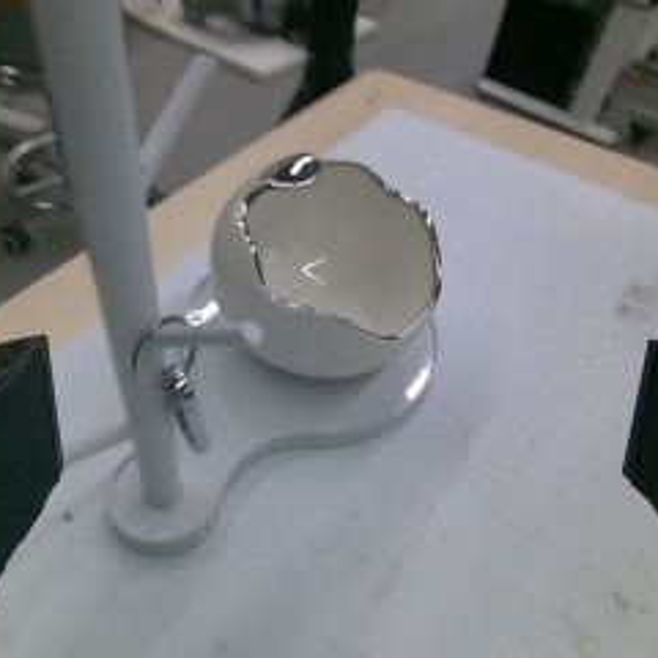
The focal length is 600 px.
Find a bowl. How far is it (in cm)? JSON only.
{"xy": [324, 248], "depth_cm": 38.5}
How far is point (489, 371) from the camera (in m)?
0.391
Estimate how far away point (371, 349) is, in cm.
31.2
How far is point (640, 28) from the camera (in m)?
1.669
